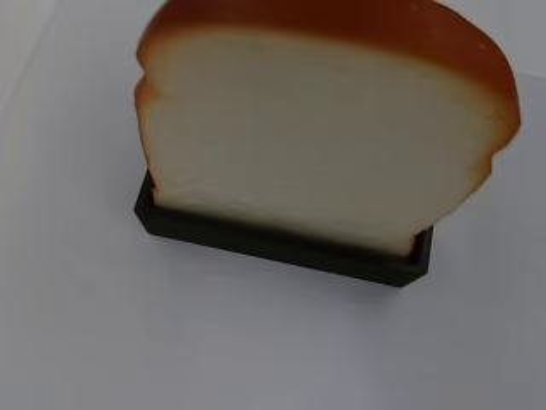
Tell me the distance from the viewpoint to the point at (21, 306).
Around 219 millimetres.
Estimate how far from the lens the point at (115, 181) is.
Around 241 millimetres.
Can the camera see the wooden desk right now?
No.
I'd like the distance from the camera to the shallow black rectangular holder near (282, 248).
Around 217 millimetres.
